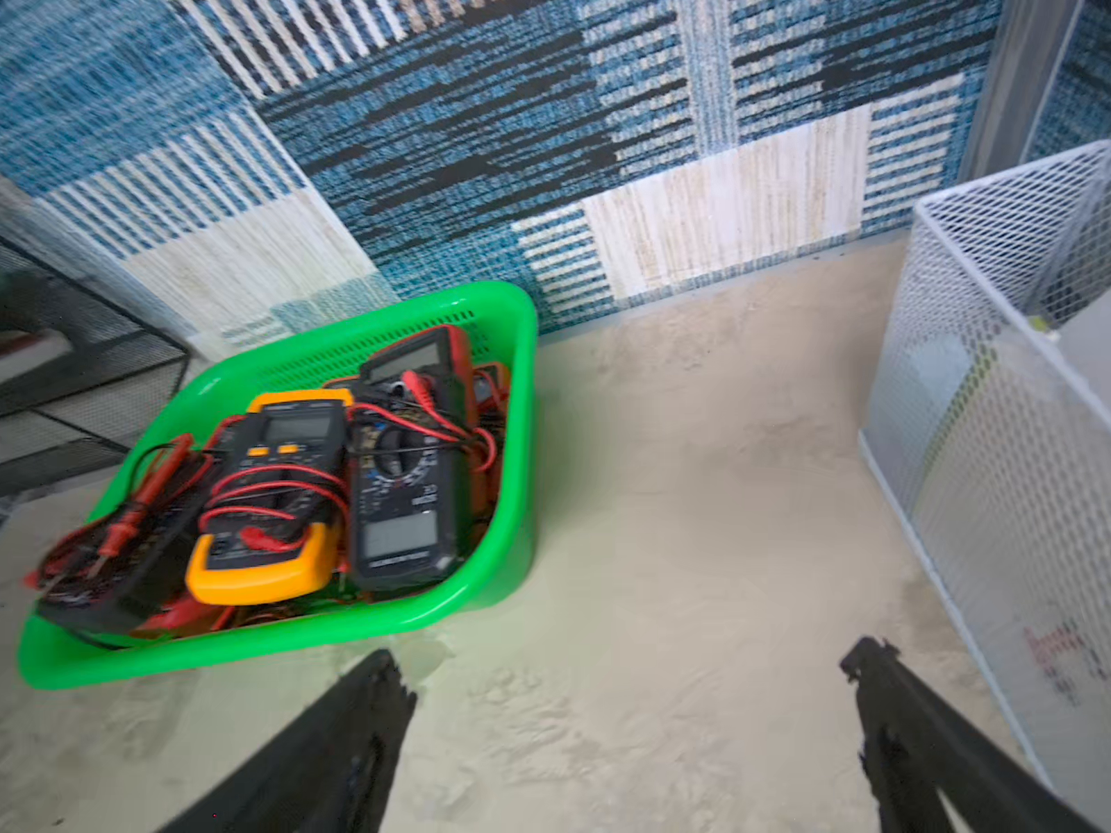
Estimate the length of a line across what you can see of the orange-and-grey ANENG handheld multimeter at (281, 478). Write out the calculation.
True size ≈ 14.2 cm
Opposite edges: (253, 604), (302, 391)
Apparent size = √((302 − 253)² + (604 − 391)²) = 219 px
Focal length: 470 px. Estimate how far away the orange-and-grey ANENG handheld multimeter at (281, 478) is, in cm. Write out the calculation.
Distance from the camera = focal length × true size ÷ apparent size = 470 × 14.2 ÷ 219 = 30.5 cm
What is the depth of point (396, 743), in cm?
9.3
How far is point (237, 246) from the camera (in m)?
0.435
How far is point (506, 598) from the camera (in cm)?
35.0
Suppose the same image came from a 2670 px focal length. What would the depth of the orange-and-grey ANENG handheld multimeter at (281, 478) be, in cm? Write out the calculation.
Distance from the camera = focal length × true size ÷ apparent size = 2670 × 14.2 ÷ 219 = 173.1 cm
